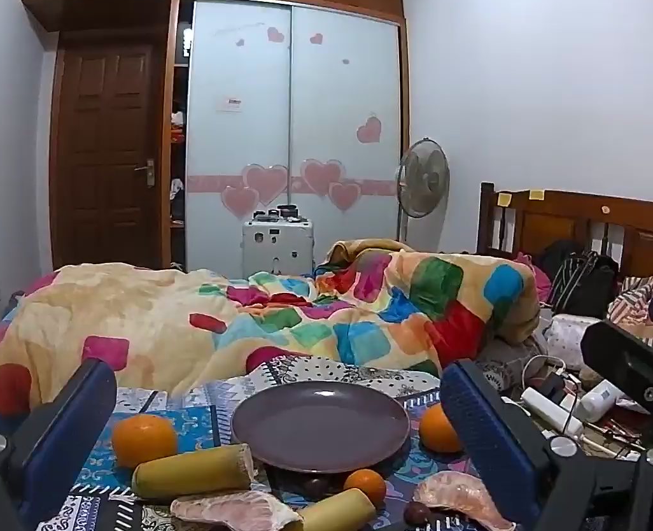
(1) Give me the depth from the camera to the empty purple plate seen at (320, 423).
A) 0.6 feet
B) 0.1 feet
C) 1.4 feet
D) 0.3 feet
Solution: C) 1.4 feet
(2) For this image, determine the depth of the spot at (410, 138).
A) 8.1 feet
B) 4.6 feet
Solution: A) 8.1 feet
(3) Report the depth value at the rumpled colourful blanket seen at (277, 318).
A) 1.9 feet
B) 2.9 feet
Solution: B) 2.9 feet
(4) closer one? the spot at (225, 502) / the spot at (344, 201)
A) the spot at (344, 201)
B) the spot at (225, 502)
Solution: B) the spot at (225, 502)
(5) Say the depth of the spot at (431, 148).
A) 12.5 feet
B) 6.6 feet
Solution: B) 6.6 feet
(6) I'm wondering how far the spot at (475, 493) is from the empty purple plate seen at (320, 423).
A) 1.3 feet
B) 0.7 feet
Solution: B) 0.7 feet
